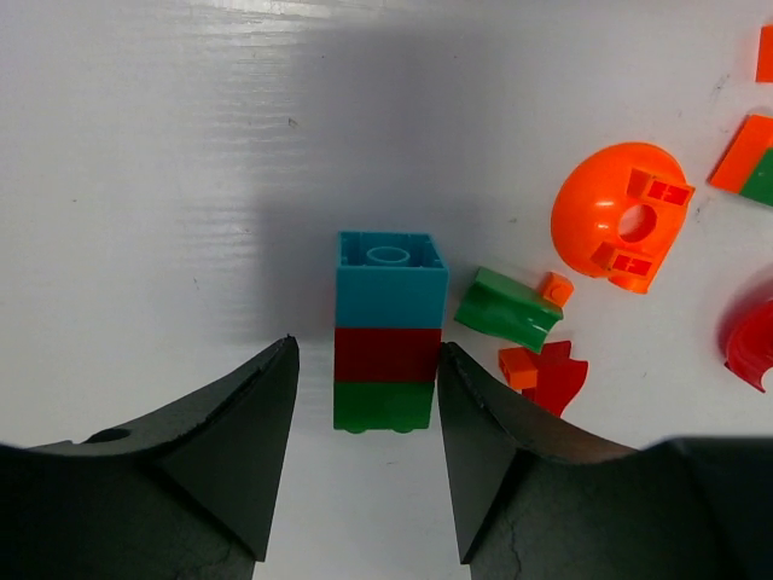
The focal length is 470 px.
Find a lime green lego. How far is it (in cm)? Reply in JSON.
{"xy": [500, 307], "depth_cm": 15.7}
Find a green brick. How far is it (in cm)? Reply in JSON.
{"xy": [757, 187], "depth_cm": 14.8}
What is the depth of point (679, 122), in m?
0.150
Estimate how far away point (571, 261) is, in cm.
16.5
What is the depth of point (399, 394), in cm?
14.1
